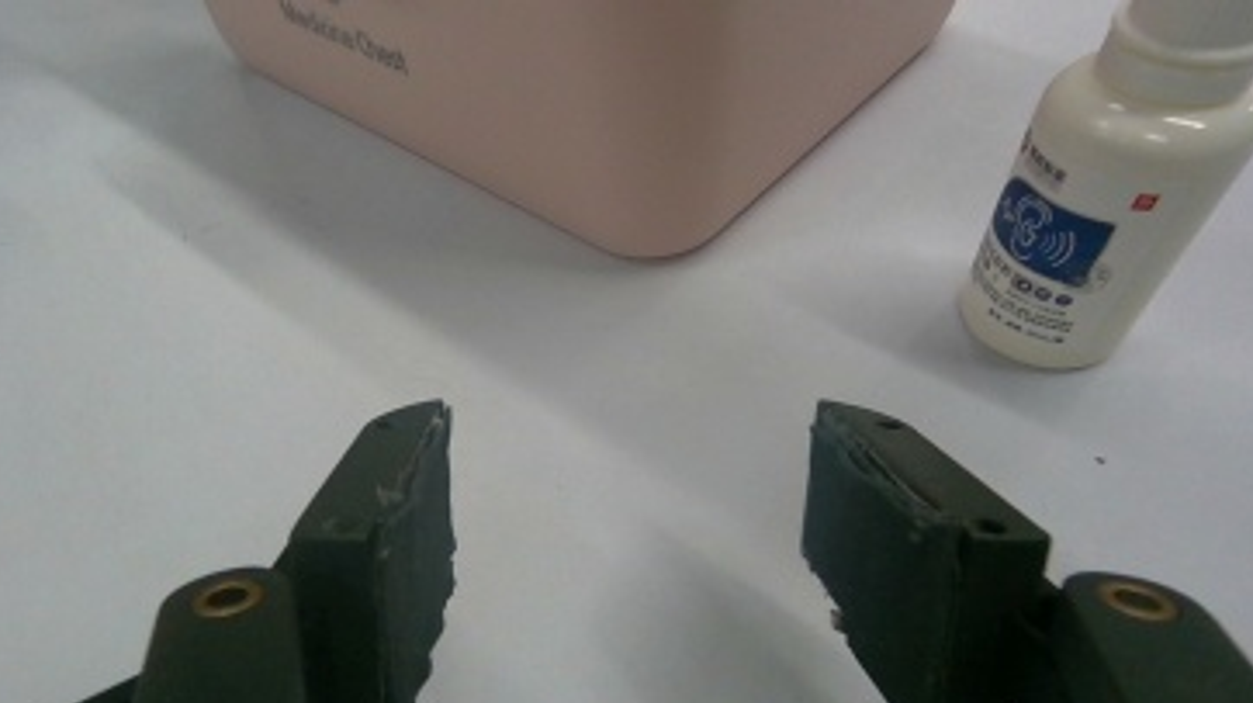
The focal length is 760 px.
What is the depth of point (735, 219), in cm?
18.7
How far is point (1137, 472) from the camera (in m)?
0.134
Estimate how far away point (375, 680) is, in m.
0.070
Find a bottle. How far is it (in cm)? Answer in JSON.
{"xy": [1102, 209], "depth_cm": 12.0}
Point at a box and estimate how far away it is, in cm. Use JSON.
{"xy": [597, 105], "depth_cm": 14.7}
